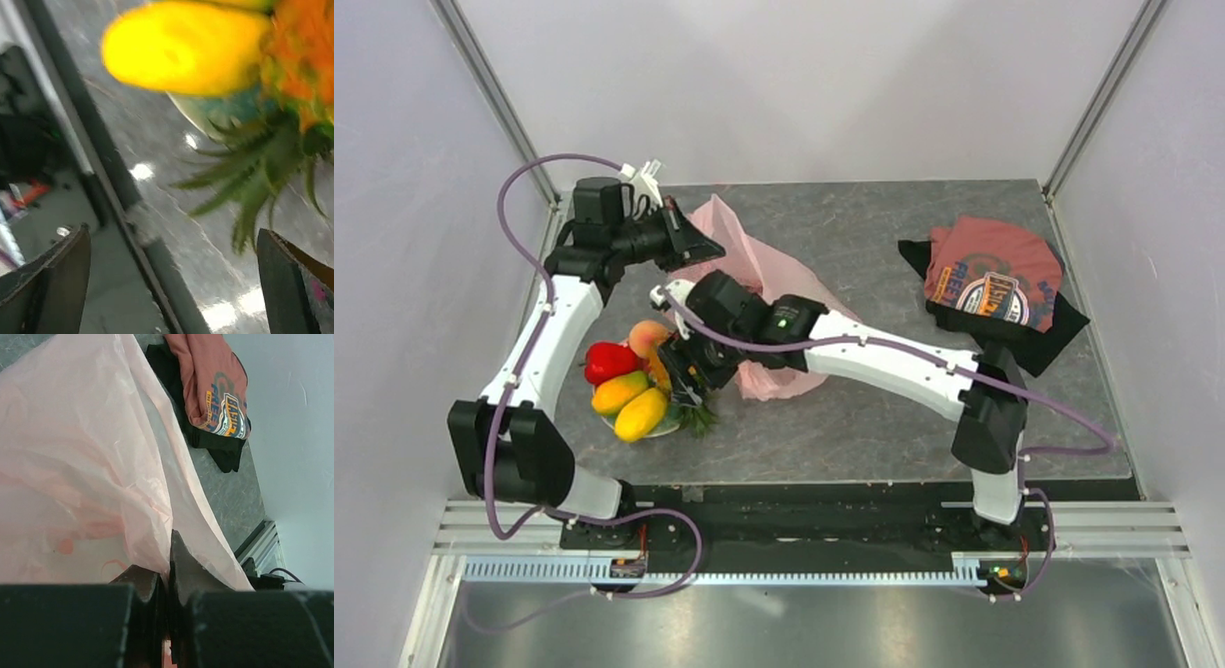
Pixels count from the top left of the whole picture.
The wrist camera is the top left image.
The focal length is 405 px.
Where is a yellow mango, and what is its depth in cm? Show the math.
Location: (181, 42)
Edge pixels: (175, 93), (190, 2)
Size in pixels = √((190 − 175)² + (93 − 2)²) = 92 px
Real size ≈ 5.8 cm
Depth = focal length × real size / size in pixels = 405 × 5.8 / 92 = 25.5 cm
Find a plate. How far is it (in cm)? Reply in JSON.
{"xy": [208, 110], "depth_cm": 30.4}
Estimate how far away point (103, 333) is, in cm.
38.2
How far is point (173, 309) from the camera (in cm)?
36.7
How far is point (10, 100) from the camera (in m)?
0.383
